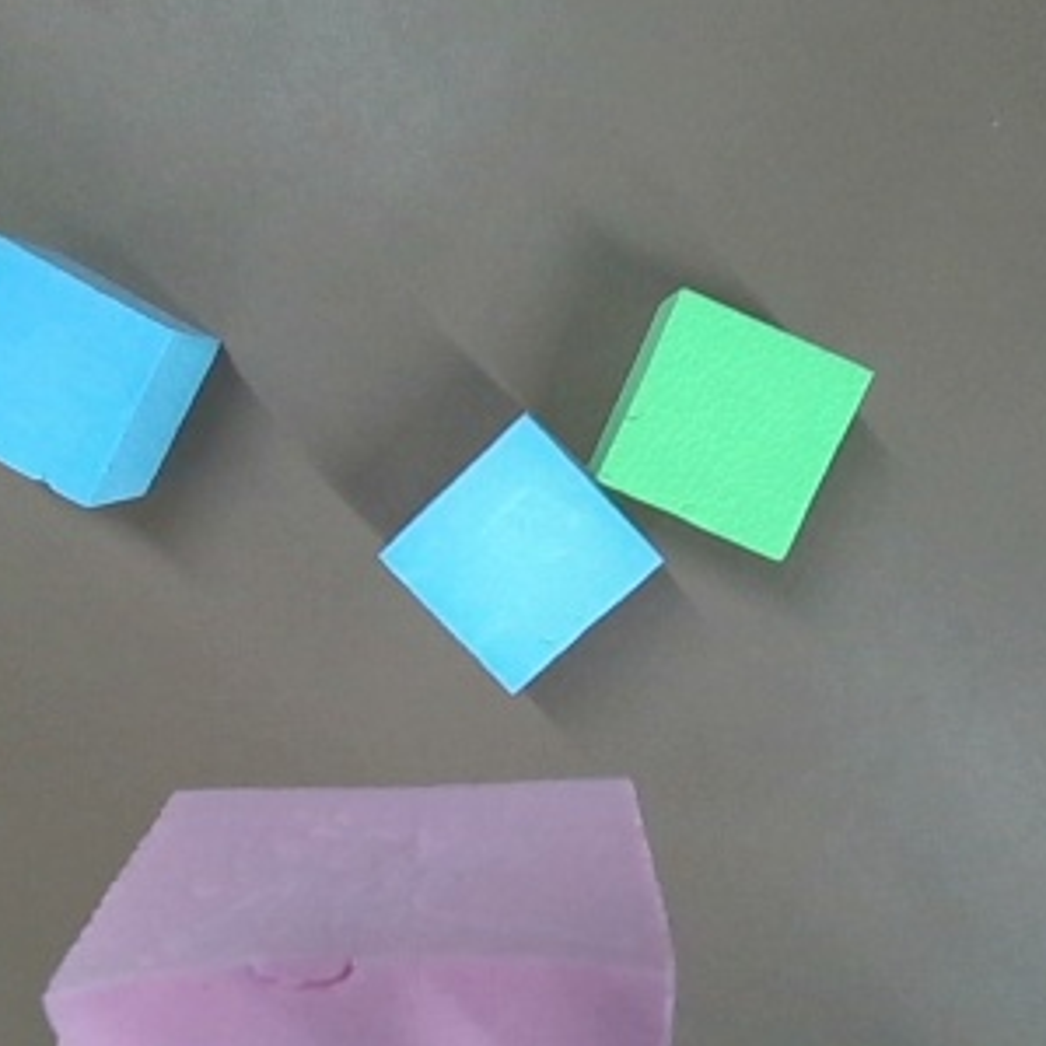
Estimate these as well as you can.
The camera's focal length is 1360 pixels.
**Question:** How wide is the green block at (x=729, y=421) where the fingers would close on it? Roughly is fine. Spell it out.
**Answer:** sixty-two millimetres

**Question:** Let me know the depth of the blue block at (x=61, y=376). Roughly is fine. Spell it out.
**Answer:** four hundred millimetres

